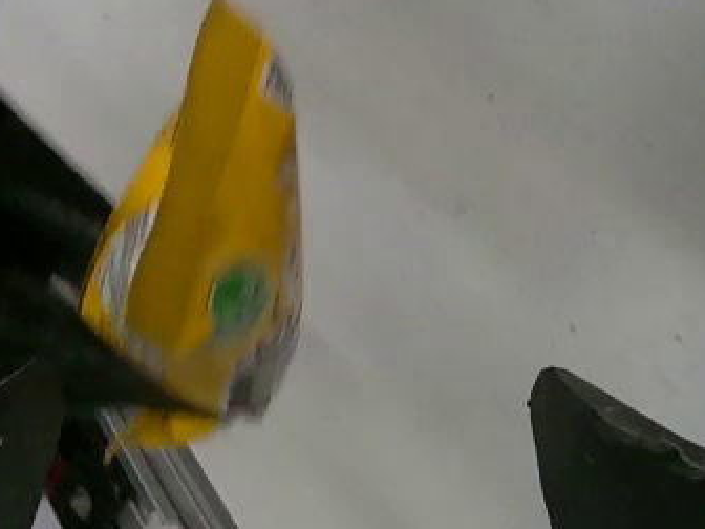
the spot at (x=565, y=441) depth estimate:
132 mm
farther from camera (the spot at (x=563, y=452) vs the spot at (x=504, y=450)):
the spot at (x=504, y=450)
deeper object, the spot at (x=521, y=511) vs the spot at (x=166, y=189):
the spot at (x=521, y=511)
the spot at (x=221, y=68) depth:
139 mm
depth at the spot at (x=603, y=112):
293 mm
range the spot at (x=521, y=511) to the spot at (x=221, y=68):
226 mm
